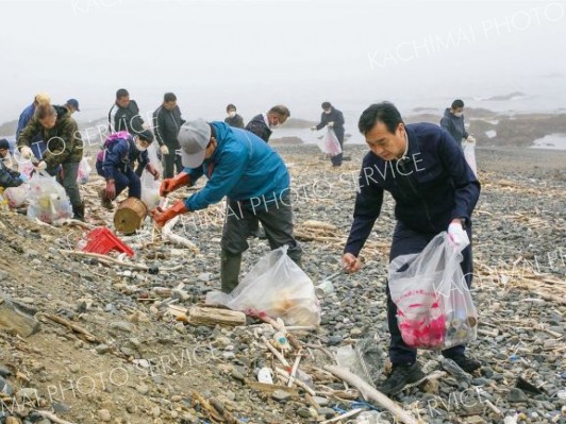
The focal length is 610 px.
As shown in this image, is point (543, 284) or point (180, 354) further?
point (543, 284)

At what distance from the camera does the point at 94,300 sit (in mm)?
4651

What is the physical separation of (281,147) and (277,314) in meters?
24.4

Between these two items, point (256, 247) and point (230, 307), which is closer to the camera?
point (230, 307)

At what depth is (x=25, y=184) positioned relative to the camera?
809 centimetres

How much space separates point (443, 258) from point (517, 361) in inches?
57.7

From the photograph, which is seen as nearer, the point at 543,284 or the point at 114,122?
the point at 543,284

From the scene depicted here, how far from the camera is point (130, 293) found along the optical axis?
5283mm

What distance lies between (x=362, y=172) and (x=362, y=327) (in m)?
1.65

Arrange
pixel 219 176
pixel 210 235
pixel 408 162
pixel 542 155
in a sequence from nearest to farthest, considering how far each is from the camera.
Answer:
1. pixel 408 162
2. pixel 219 176
3. pixel 210 235
4. pixel 542 155

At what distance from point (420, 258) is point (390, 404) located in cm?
90

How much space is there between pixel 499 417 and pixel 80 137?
598cm

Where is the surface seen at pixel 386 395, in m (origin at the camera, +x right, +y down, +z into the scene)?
(0.66, 1.17, 3.90)

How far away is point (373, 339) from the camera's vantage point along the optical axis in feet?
15.6

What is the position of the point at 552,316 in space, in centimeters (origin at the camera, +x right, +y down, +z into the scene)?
(248, 96, 562)

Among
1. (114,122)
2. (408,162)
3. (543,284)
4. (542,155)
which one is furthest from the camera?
(542,155)

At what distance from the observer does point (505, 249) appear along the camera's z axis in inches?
331

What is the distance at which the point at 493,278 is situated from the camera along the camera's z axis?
6.82 m

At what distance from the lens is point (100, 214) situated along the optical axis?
9.00 metres

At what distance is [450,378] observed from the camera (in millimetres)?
4160

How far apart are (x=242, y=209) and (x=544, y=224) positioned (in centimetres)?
671

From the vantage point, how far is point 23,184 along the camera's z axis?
809 cm

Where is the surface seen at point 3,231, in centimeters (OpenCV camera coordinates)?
(-257, 18, 565)
